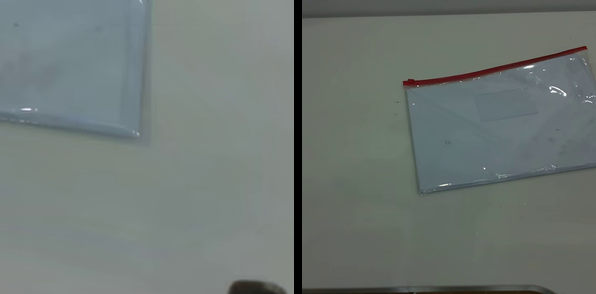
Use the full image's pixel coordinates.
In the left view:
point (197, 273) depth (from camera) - 49.3 cm
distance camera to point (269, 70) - 57.1 cm
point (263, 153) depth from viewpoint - 54.0 cm
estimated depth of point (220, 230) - 50.9 cm
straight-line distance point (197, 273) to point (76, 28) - 18.6 cm
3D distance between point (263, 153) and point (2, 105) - 17.2 cm
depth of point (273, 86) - 56.5 cm
